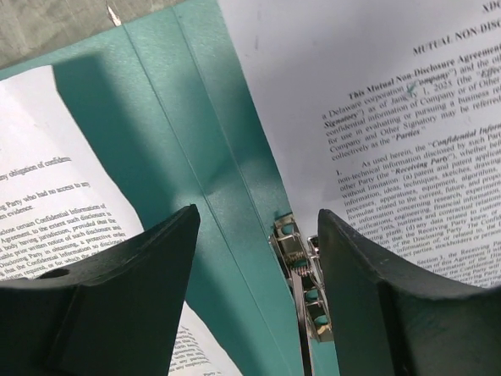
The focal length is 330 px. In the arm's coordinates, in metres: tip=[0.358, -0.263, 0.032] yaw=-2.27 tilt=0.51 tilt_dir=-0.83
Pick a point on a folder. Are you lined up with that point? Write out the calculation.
Folder: at (153, 88)
Spot straight below the gripper: (255, 199)
Gap right in the image ≈ -0.043 m
Gap up in the image ≈ 0.054 m
Image right, in the arm's axes = (cos(yaw), sin(yaw)) = (cos(-2.27), sin(-2.27)) = (-0.644, -0.765)
Image up, in the arm's axes = (-sin(yaw), cos(yaw)) = (0.765, -0.644)
Move = gap right * image right + gap up * image up = -0.043 * (-0.644, -0.765) + 0.054 * (0.765, -0.644) = (0.069, -0.002) m
Target = tip + move = (0.358, -0.263) + (0.069, -0.002) = (0.427, -0.265) m
Length of the move = sqrt(0.069^2 + (-0.002)^2) = 0.069 m
Lined up (within 0.02 m)? 0.069 >= 0.02, so no
